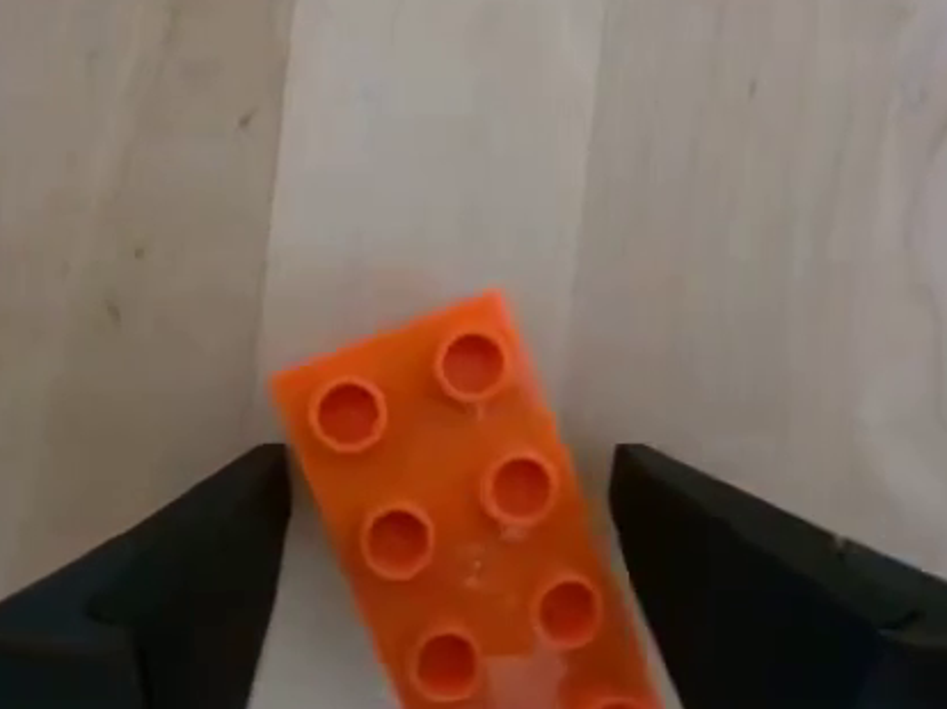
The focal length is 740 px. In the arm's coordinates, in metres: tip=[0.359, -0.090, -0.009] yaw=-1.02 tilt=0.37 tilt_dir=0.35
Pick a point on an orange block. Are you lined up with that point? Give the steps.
Orange block: at (467, 520)
Spot straight below the gripper: (448, 471)
Offset right in the picture ≈ -0.002 m
Offset up in the picture ≈ -0.003 m
Picture right, in the arm's axes = (cos(yaw), sin(yaw)) = (cos(-1.02), sin(-1.02)) = (0.523, -0.852)
Picture up, in the arm's axes = (-sin(yaw), cos(yaw)) = (0.852, 0.523)
Move = offset right · picture right + offset up · picture up = -0.002 · (0.523, -0.852) + (-0.003) · (0.852, 0.523) = (-0.004, 0.000) m
New position = tip + move = (0.359, -0.090) + (-0.004, 0.000) = (0.355, -0.090) m
Distance to move = √((-0.004)² + 0.000²) = 0.004 m
Lined up (within 0.02 m)? 0.004 < 0.02, so yes
